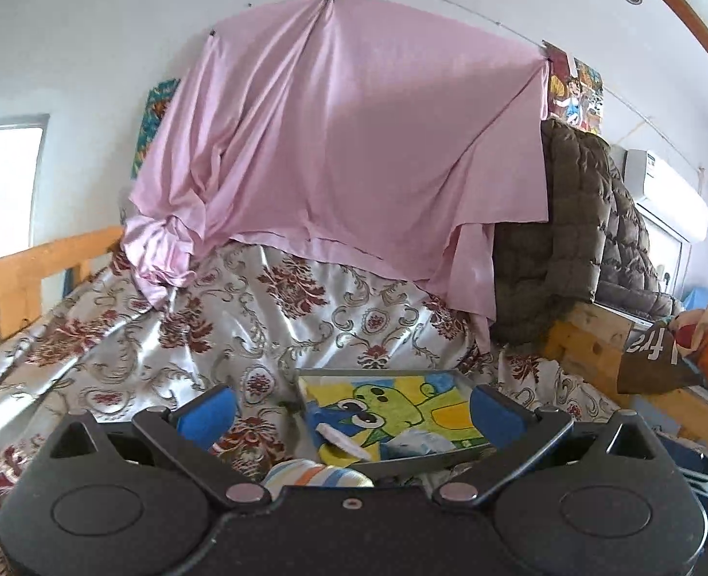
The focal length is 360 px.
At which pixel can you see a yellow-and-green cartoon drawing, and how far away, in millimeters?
(450, 376), 741 millimeters

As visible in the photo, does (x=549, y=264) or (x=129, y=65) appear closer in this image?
(x=549, y=264)

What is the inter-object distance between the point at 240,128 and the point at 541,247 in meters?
0.945

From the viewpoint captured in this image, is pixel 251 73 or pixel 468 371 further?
pixel 251 73

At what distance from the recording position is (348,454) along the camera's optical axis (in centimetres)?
41.5

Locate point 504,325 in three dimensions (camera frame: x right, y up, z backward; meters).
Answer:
(0.398, -0.097, -0.905)

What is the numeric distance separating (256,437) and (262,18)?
51.07 inches

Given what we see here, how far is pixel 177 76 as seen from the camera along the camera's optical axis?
40.00 inches

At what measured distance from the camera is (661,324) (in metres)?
0.543

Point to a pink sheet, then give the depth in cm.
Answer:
(348, 150), 109.2 cm

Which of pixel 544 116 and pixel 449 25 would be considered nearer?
pixel 544 116

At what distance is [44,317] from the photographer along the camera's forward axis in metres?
0.448

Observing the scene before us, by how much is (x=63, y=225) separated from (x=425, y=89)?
141.3 cm

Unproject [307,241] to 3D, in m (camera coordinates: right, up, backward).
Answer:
(-0.117, 0.118, -0.911)

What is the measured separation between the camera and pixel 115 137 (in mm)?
1023

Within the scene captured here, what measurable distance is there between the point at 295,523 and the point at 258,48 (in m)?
1.325

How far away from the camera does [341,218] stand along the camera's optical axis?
1109mm

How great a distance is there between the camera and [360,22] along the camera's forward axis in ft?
3.458

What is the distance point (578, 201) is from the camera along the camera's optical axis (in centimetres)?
77.7
